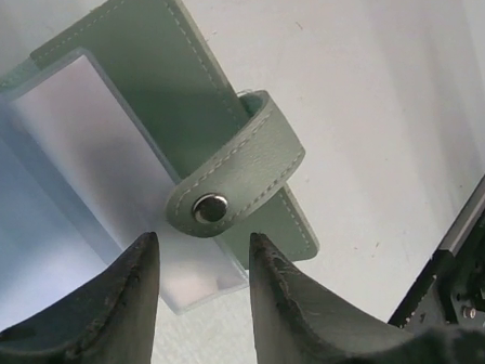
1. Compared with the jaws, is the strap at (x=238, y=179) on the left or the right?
Easy: right.
